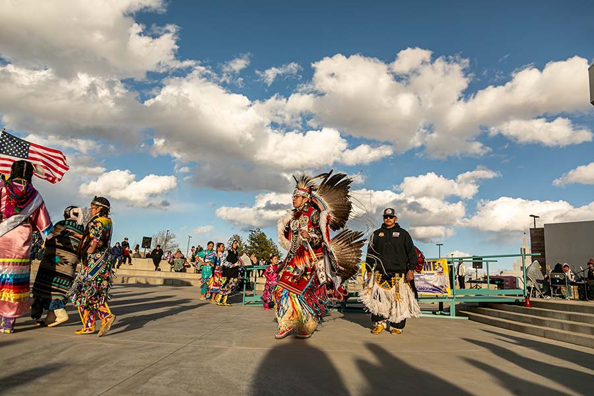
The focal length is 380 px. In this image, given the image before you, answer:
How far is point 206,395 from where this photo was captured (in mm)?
2582

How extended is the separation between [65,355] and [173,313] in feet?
12.4

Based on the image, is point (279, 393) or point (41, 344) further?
point (41, 344)

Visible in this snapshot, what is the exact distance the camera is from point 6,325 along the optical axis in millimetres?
4430

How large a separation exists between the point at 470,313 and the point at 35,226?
8.55 metres

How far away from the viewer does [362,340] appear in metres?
5.09

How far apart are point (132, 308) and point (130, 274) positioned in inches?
581

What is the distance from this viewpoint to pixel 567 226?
24672mm

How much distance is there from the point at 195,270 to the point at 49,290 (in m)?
19.6

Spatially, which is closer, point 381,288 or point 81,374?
point 81,374

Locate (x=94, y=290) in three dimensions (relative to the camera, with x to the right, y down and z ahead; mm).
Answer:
(-2438, 1114, 4582)

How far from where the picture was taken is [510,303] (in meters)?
8.39

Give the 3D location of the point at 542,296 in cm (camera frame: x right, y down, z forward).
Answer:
(721, 288, 1121)

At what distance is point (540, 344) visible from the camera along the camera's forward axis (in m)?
5.27

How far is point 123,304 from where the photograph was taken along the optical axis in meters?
8.27

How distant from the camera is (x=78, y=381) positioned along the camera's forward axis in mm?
2789

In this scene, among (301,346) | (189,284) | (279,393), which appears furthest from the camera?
(189,284)

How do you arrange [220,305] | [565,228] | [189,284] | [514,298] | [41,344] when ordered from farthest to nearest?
[565,228]
[189,284]
[220,305]
[514,298]
[41,344]

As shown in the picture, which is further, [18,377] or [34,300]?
[34,300]

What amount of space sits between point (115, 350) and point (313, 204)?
3.17m

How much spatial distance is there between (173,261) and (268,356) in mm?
20883

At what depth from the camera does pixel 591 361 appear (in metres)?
4.23

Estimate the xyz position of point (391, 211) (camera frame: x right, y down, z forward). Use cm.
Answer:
(162, 23, 654)
